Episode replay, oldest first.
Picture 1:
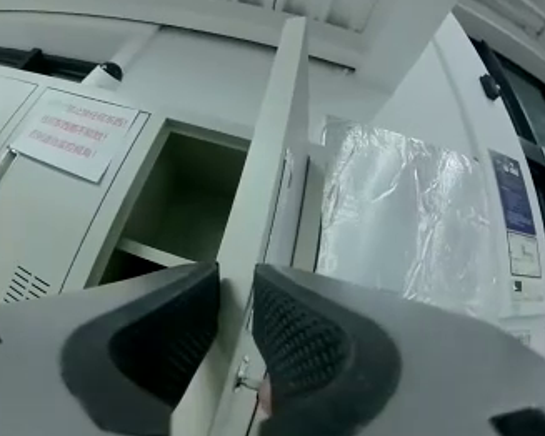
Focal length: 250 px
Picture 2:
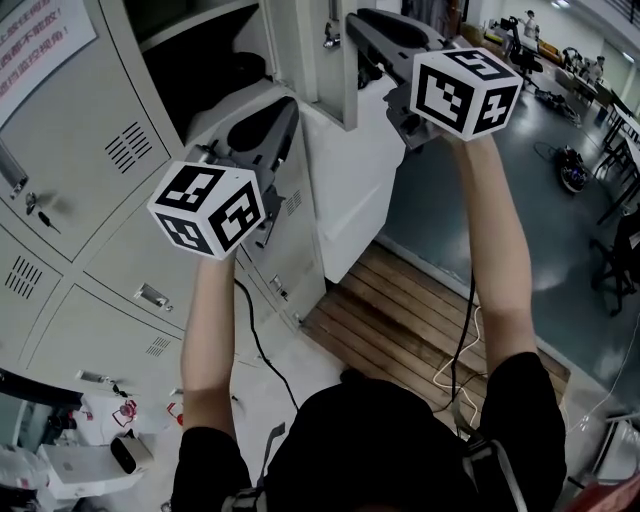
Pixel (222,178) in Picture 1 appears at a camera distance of 58.7 cm.
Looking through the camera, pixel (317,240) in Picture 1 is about 39.0 cm away.
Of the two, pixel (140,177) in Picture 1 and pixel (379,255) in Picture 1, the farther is pixel (379,255) in Picture 1.
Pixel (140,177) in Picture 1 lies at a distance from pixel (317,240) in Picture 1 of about 29.1 cm.
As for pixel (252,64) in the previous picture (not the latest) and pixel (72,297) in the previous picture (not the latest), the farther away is pixel (252,64) in the previous picture (not the latest).
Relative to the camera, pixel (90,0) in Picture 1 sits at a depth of 87.0 cm.
